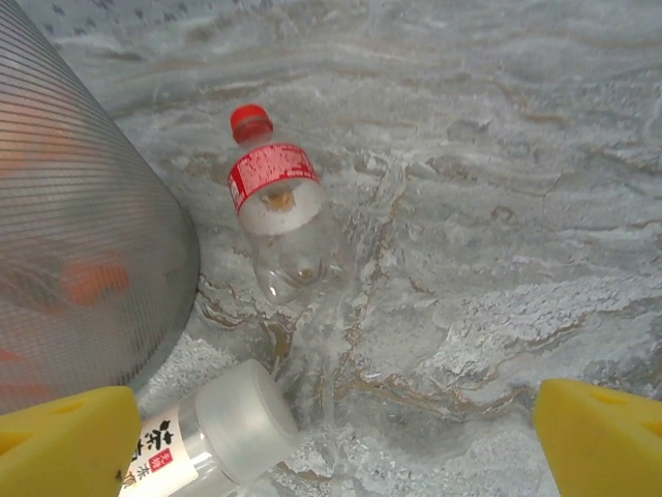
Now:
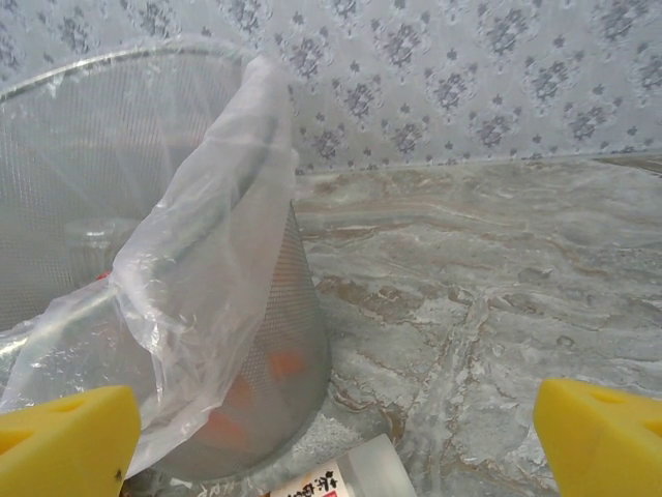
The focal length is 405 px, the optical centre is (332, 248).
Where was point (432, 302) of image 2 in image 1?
[334, 176]
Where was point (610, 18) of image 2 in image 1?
out of view
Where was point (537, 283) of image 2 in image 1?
[471, 139]
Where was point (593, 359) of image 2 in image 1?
[535, 234]
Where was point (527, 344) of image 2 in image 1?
[453, 221]
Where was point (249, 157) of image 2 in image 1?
out of view
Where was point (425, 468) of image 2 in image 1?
[315, 392]
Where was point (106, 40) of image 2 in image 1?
out of view
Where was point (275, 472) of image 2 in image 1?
hidden
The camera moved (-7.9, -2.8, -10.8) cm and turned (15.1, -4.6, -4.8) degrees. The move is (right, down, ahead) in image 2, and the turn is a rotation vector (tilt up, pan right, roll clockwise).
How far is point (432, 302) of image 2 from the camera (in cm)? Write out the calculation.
In image 1: (334, 176)
Lens distortion: small
With the camera's turn undone = (334, 176) rotated by (-15.1, 4.6, 4.8) degrees = (368, 285)
Parallax in x = 368 - 432 = -64 px
Pixels from centre = 368 - 332 = 36 px
Depth = (focal length * move right - pixels from centre * move ahead) / parallax = (405 * (-7.9) - 36 * (-10.8)) / (-64) = (-3199.5 - (-388.8)) / (-64) = -2810.7 / (-64) = 43.9 cm
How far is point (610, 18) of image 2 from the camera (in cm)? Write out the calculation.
In image 1: out of view, so can't triangulate
Estimated depth ≈ 42.7 cm
